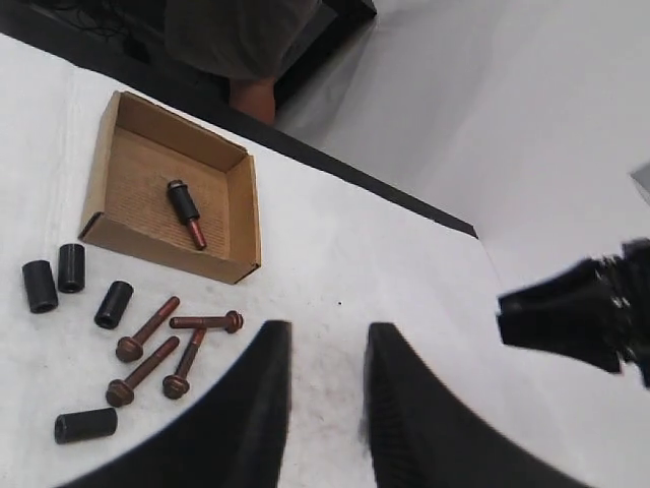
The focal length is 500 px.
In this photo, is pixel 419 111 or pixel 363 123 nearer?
pixel 419 111

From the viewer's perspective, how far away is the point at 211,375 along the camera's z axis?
1.370ft

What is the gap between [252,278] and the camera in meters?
0.51

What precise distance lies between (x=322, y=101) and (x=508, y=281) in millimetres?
888

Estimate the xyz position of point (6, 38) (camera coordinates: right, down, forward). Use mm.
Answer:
(-295, -170, 467)

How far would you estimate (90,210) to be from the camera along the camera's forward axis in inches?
15.58

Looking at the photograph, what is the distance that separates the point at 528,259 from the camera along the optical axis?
93.8 centimetres

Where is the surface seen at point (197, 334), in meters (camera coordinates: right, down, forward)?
(-0.107, 0.094, 0.420)

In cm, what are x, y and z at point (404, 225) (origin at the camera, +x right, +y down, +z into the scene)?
(12.9, 0.5, 82.1)

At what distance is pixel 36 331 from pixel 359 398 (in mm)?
311

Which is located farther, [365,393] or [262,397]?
[365,393]

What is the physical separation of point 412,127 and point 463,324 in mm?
623

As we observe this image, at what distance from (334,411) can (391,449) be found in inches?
16.72

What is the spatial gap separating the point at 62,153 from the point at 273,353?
16.32 inches

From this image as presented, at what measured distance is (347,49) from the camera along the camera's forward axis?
1.55 meters

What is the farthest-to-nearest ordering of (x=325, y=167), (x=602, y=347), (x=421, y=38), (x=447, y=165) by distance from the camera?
(x=421, y=38)
(x=447, y=165)
(x=325, y=167)
(x=602, y=347)

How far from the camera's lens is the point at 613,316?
0.30m

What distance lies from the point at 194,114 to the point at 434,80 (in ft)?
2.59

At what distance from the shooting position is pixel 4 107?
425 mm

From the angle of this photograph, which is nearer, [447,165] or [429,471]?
[429,471]

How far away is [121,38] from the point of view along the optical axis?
174.7 cm

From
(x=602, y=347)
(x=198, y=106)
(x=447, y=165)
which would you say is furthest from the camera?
(x=447, y=165)

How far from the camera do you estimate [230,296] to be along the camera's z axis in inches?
18.81
